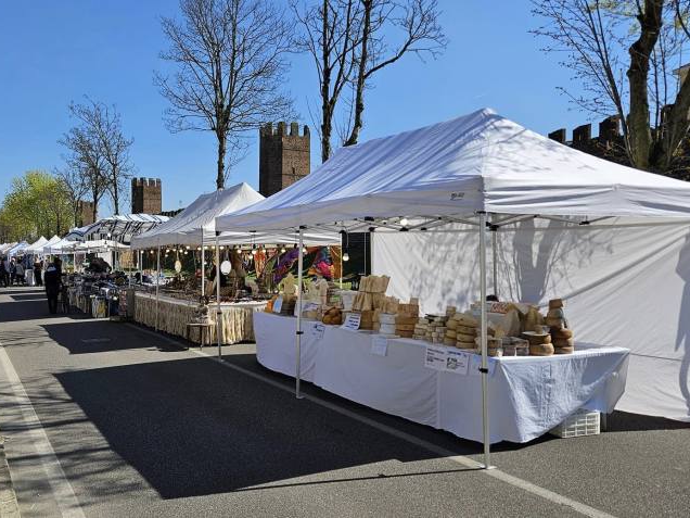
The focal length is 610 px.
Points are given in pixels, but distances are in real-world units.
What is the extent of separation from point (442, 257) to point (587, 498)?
18.8 feet

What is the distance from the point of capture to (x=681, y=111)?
25.3ft

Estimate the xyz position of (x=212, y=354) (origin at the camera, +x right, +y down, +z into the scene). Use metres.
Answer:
(-2.37, 1.70, 10.81)

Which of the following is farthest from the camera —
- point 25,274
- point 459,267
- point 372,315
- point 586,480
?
point 25,274

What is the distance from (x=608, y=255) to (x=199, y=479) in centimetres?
539

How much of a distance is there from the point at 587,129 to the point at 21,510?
2362 cm

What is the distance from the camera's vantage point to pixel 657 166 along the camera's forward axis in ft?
26.7

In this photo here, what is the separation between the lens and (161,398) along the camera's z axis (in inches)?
294

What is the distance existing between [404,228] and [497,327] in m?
3.13

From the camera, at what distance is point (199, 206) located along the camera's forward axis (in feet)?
47.2

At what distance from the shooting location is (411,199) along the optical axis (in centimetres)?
551

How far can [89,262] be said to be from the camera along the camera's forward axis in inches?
1112

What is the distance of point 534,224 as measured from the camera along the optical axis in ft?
27.1

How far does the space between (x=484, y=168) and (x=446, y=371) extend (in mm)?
1900

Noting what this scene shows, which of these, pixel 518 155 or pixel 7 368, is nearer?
pixel 518 155

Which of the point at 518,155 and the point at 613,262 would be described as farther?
the point at 613,262

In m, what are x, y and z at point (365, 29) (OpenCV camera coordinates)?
(0.52, -5.97, 15.79)

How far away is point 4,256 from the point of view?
51.7 m

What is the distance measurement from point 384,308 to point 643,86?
460cm

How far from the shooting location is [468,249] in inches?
365

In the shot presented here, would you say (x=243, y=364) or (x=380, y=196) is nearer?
(x=380, y=196)

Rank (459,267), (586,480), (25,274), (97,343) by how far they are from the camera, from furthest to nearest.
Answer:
(25,274) → (97,343) → (459,267) → (586,480)

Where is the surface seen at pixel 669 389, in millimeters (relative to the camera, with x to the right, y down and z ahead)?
(3499, 1402, 6536)
